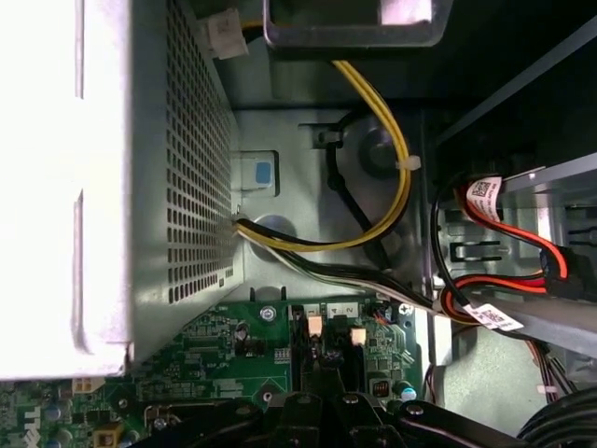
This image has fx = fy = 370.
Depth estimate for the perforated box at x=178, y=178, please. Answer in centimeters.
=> 8.6 cm.
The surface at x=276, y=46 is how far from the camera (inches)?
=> 2.4 in.
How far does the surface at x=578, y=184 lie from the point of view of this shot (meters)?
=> 0.131 m.
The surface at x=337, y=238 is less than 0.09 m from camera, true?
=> No.
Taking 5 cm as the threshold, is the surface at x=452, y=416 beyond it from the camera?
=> Yes.
